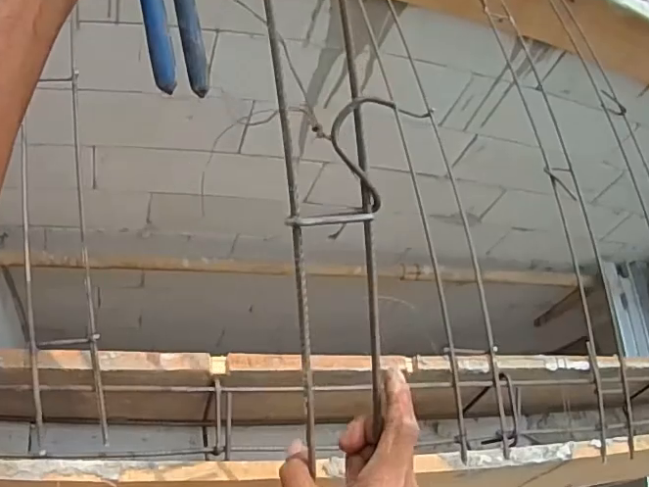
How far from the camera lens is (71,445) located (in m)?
0.53

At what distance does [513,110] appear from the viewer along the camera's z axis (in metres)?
1.55

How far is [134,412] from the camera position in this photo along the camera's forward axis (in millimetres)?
560

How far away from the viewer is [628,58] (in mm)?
1319

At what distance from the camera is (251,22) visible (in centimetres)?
121.7

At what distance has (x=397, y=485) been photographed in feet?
1.07

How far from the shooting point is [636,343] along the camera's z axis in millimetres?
2169

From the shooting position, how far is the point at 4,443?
0.51m

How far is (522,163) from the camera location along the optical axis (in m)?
1.78
